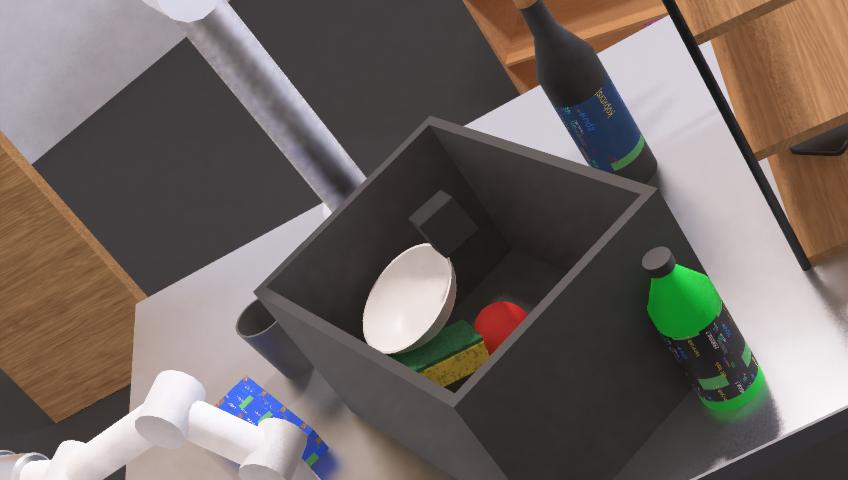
From the viewpoint of this shot, is the bottle located at (701,333) under 2.7 m away?
(A) No (B) Yes
Answer:
(B)
How far into the scene is the sponge located at (448,354), counting from the camera?
(A) 6.40 m (B) 3.31 m (C) 12.40 m (D) 1.71 m
Answer:
(D)
How far is the block located at (443,223) from me, looking through this camera?
(A) 1.70 m (B) 3.55 m
Answer:
(A)
Which one's nearer, the bowl located at (410,301) or pixel (722,422)?
(A) the bowl located at (410,301) (B) pixel (722,422)
Answer:
(B)
Please tell me the depth of pixel (459,119) as seen from the camera.
(A) 0.47 m (B) 0.92 m (C) 3.50 m (D) 1.79 m
Answer:
(C)
